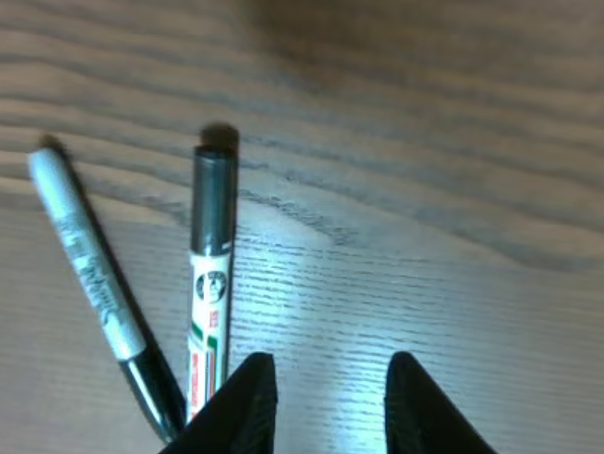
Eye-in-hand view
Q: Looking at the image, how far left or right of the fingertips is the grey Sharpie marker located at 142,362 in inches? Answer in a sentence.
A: To line the gripper up with the grey Sharpie marker located at 142,362, it needs to move 2.9 in left.
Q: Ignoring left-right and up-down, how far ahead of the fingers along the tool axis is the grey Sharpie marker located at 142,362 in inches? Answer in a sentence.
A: Counting only the direction the gripper points, the grey Sharpie marker located at 142,362 is ahead of the jaw tips by 3.0 in.
